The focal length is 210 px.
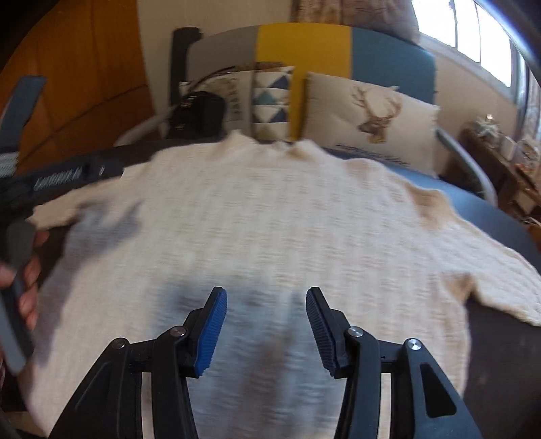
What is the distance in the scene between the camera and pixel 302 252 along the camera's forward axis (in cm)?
17.4

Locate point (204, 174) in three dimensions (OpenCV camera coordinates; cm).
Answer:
(-8.1, -7.9, 25.4)

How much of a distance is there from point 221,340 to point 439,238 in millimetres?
239

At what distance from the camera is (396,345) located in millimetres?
67

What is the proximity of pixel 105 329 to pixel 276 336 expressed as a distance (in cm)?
14.1

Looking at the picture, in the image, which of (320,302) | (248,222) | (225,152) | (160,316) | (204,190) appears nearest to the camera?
(320,302)

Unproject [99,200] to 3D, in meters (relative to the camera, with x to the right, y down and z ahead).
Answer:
(-0.257, -0.054, 0.240)

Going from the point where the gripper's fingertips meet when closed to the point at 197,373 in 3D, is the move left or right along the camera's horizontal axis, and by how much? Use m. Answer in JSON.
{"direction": "left", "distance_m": 0.026}

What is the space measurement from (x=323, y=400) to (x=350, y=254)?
0.392 ft

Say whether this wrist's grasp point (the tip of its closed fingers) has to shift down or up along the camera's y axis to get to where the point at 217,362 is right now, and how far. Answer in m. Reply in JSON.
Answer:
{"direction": "down", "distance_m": 0.046}

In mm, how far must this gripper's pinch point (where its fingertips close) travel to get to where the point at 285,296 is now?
23

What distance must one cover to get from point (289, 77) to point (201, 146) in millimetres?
543

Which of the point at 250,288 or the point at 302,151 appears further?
the point at 302,151

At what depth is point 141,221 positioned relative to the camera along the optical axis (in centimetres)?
20.4

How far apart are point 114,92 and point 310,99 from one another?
1160 mm

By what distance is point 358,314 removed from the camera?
0.13 meters

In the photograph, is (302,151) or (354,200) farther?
(302,151)

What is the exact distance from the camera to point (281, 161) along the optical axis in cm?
26.1

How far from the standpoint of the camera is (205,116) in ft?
1.98

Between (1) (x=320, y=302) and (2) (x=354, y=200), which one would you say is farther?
(2) (x=354, y=200)

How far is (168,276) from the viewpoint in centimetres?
15.9

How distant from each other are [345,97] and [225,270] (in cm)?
68.5

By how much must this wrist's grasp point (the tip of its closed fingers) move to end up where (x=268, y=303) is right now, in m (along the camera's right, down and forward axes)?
(0.001, 0.012, 0.015)

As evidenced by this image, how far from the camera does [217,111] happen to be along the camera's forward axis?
2.045 feet

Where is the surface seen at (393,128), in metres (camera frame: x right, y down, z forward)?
(0.422, -0.355, 0.528)

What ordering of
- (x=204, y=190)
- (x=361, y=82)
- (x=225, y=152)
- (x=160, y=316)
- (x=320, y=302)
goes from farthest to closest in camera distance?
1. (x=361, y=82)
2. (x=225, y=152)
3. (x=204, y=190)
4. (x=160, y=316)
5. (x=320, y=302)

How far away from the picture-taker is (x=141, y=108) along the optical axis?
104.2 cm
